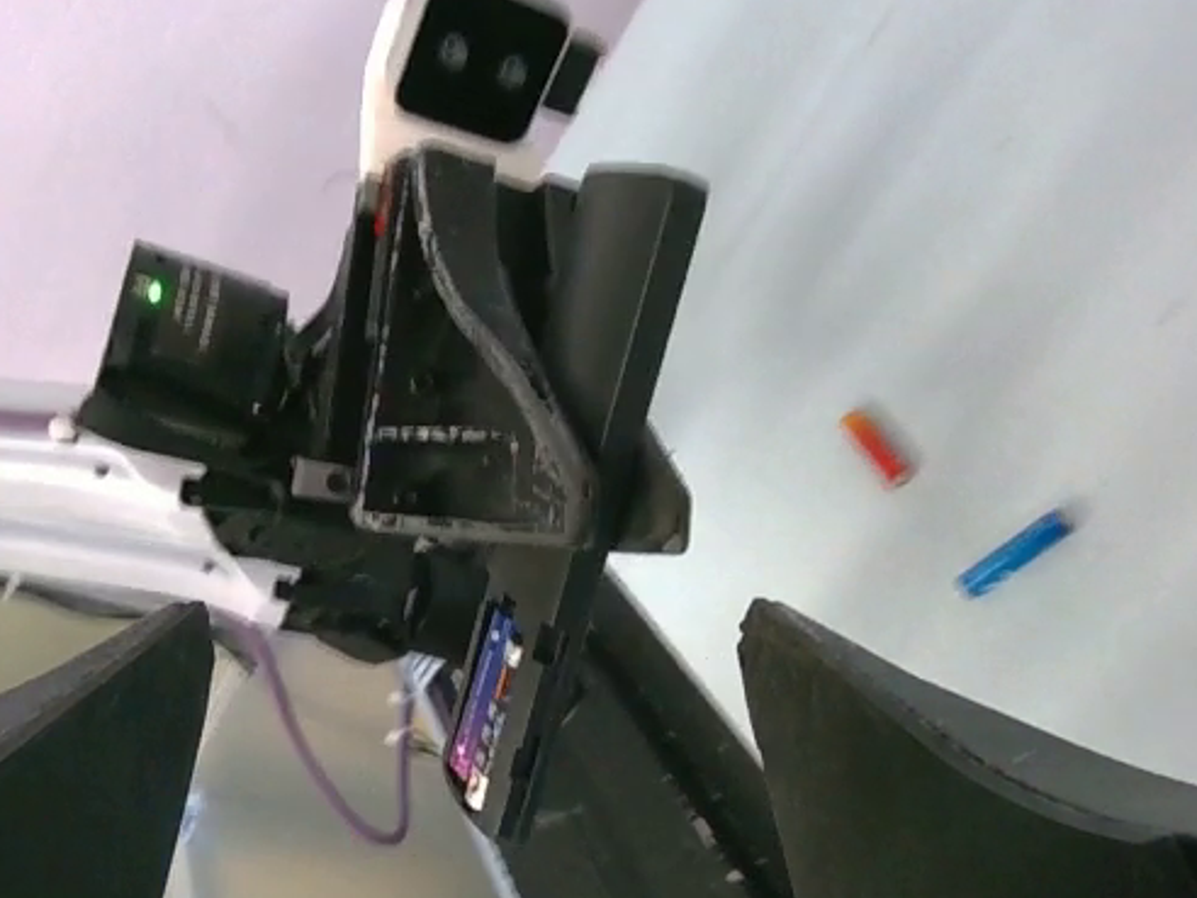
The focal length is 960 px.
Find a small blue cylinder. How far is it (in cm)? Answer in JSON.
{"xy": [1052, 526], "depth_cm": 33.9}
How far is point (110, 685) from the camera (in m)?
0.109
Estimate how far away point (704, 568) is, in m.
0.479
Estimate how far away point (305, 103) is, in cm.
69.7
